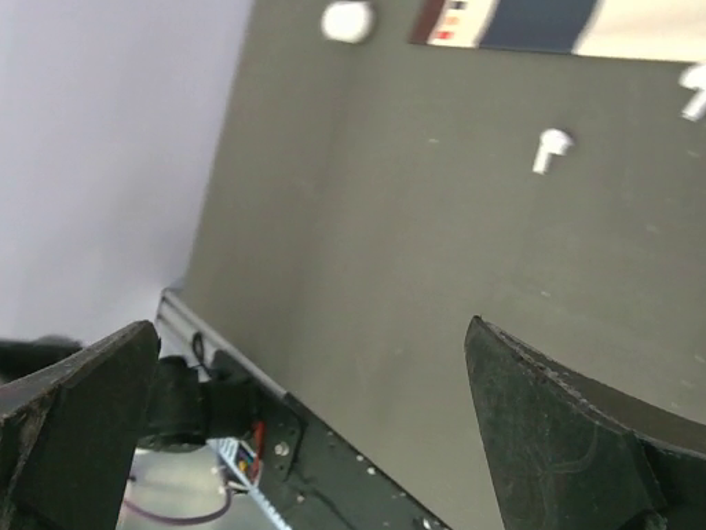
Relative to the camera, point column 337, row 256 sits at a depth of 21.5 inches.
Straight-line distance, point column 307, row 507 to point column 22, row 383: 19.0 inches.
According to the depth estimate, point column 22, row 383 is 3.8 inches from the camera.
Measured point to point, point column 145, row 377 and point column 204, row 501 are 24.6 inches apart.
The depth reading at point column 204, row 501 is 26.8 inches.
